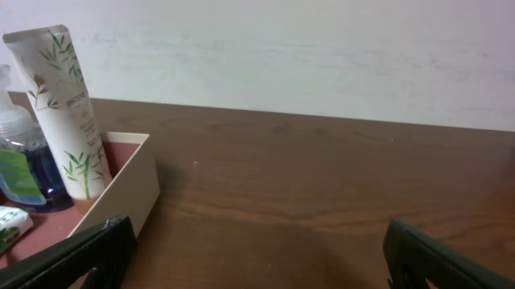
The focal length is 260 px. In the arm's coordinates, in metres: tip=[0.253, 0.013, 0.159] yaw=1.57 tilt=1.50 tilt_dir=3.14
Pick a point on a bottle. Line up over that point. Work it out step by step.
Bottle: pixel (30, 181)
Going straight down, the gripper lands: below the picture
Gap right in the picture ≈ -0.252 m
Gap up in the picture ≈ 0.167 m
Picture right, in the arm's axes = (cos(yaw), sin(yaw)) = (cos(1.57), sin(1.57)) = (0.001, 1.000)
Picture up, in the arm's axes = (-sin(yaw), cos(yaw)) = (-1.000, 0.001)
Move = gap right × picture right + gap up × picture up = -0.252 × (0.001, 1.000) + 0.167 × (-1.000, 0.001) = (-0.167, -0.252) m
Target = tip + move = (0.253, 0.013) + (-0.167, -0.252) = (0.086, -0.239) m
Length of the move = √((-0.167)² + (-0.252)²) = 0.302 m
Already lined up (within 0.02 m)? 0.302 ≥ 0.02, so no
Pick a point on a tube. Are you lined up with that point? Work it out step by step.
Tube: pixel (40, 47)
Going straight down, the gripper lands: below the picture
Gap right in the picture ≈ -0.197 m
Gap up in the picture ≈ 0.182 m
Picture right, in the arm's axes = (cos(yaw), sin(yaw)) = (cos(1.57), sin(1.57)) = (0.001, 1.000)
Picture up, in the arm's axes = (-sin(yaw), cos(yaw)) = (-1.000, 0.001)
Move = gap right × picture right + gap up × picture up = -0.197 × (0.001, 1.000) + 0.182 × (-1.000, 0.001) = (-0.182, -0.197) m
Target = tip + move = (0.253, 0.013) + (-0.182, -0.197) = (0.071, -0.184) m
Length of the move = √((-0.182)² + (-0.197)²) = 0.268 m
Lined up (within 0.02 m)? 0.268 ≥ 0.02, so no
